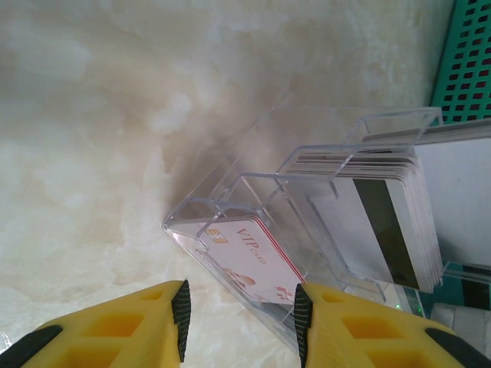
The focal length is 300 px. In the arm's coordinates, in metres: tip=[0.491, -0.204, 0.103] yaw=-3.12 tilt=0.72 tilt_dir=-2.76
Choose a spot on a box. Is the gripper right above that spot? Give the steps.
Box: pixel (464, 54)
Where the gripper would land: (140, 224)
Gap right in the picture ~ 0.323 m
Gap up in the picture ~ 0.120 m
Picture right, in the arm's axes = (cos(yaw), sin(yaw)) = (cos(-3.12), sin(-3.12)) = (-1.000, -0.022)
Picture up, in the arm's axes = (-sin(yaw), cos(yaw)) = (0.022, -1.000)
Move = gap right * picture right + gap up * picture up = 0.323 * (-1.000, -0.022) + 0.120 * (0.022, -1.000) = (-0.320, -0.127) m
Target = tip + move = (0.491, -0.204) + (-0.320, -0.127) = (0.171, -0.331) m
Length of the move = sqrt((-0.320)**2 + (-0.127)**2) = 0.344 m
Lined up (within 0.02 m)? 0.344 >= 0.02, so no
